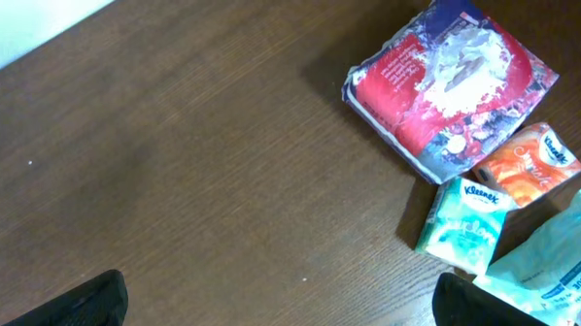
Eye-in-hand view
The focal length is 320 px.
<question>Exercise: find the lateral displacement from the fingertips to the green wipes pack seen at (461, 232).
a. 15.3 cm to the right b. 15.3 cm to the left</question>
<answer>a</answer>
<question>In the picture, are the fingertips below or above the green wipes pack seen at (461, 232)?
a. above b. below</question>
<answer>b</answer>
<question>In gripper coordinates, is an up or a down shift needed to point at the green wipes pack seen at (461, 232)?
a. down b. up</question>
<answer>a</answer>
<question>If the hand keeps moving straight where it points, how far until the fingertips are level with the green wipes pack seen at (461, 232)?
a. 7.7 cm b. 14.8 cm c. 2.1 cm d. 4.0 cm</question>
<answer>b</answer>
